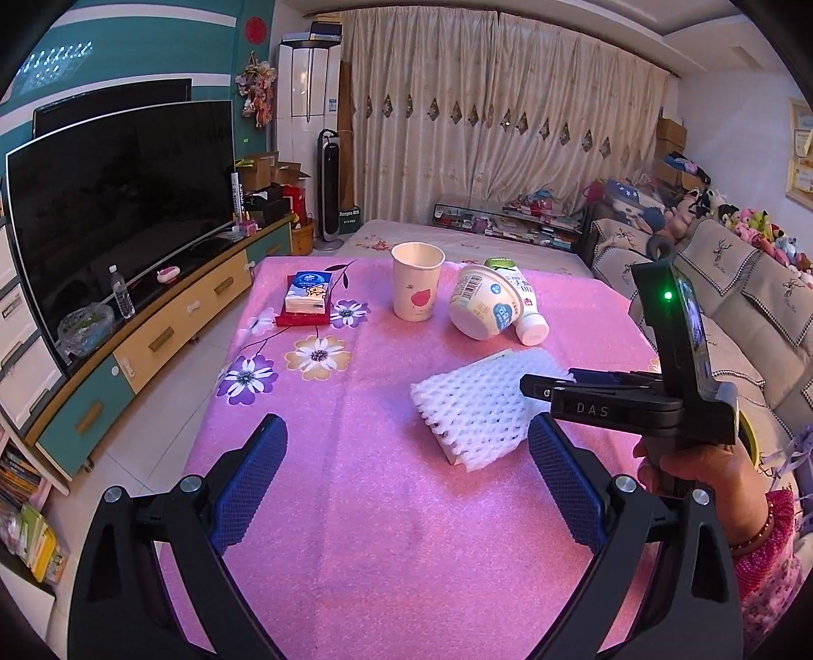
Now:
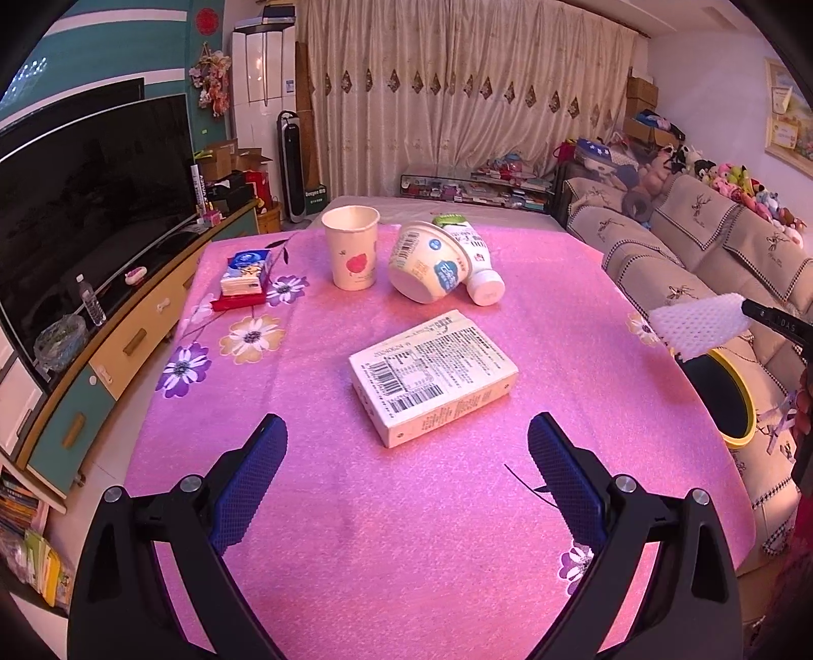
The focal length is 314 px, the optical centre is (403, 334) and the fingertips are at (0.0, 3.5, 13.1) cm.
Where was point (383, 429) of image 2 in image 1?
[448, 449]
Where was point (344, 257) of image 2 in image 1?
[410, 291]
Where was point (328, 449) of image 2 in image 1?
[398, 464]
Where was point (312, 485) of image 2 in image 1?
[384, 495]
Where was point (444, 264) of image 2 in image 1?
[502, 307]
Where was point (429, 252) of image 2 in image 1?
[490, 295]
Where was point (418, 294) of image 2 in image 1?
[476, 332]
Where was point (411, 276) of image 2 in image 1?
[473, 315]
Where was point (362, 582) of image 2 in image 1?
[428, 579]
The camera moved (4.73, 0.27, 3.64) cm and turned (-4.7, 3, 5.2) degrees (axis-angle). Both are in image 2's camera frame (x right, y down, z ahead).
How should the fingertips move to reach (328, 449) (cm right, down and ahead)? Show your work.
Same point in image 1: (398, 464)
Lens distortion: too large to triangulate
Depth by eye: about 21.6 cm
Right of the camera: about -5.6 cm
Down from the camera: about 8.5 cm
From the fingertips = (right, down, depth) - fingertips = (-5.6, 8.5, 21.6) - (0.0, 3.5, 13.1) = (-5.6, 5.0, 8.5) cm
Between the fingers? no
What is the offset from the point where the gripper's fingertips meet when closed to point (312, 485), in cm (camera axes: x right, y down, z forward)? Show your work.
Same point in image 1: (384, 495)
Lens distortion: too large to triangulate
Depth by eye: about 19.3 cm
Right of the camera: about -6.3 cm
Down from the camera: about 10.5 cm
From the fingertips = (right, down, depth) - fingertips = (-6.3, 10.5, 19.3) - (0.0, 3.5, 13.1) = (-6.3, 7.0, 6.2) cm
Between the fingers? no
